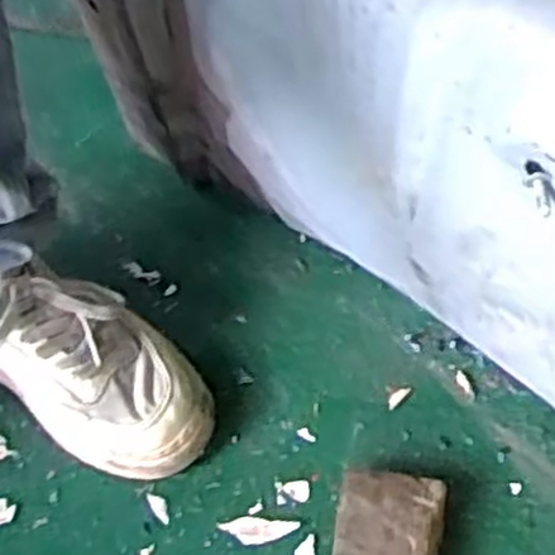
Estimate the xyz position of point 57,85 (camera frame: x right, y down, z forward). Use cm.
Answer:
(-20.7, -18.1, 88.3)

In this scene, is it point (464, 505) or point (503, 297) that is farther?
point (464, 505)

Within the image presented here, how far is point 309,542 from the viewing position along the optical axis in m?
0.634

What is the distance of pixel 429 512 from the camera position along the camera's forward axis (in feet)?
2.016

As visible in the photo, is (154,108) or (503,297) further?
(154,108)

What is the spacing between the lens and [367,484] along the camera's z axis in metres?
0.628

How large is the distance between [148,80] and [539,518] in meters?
0.432

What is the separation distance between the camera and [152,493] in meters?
0.667

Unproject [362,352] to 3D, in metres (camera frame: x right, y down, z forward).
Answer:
(0.067, 0.059, 0.733)

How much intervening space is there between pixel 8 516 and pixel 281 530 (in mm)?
195

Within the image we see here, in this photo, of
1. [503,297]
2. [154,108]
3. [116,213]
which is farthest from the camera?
[116,213]

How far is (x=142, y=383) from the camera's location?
2.172 ft

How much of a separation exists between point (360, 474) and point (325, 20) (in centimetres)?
31.5

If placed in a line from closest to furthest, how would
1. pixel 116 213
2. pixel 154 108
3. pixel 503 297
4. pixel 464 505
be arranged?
pixel 503 297 → pixel 464 505 → pixel 154 108 → pixel 116 213

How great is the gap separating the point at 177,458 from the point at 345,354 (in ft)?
0.520

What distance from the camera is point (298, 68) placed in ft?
1.762

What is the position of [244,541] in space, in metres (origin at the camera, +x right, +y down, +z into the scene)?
(-0.022, 0.180, 0.638)

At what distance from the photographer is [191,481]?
67.2cm

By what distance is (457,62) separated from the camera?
1.424ft

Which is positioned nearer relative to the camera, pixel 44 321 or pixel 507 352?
pixel 507 352

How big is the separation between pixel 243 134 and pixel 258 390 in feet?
0.643

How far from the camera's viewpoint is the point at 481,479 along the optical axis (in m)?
0.661

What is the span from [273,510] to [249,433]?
2.50 inches
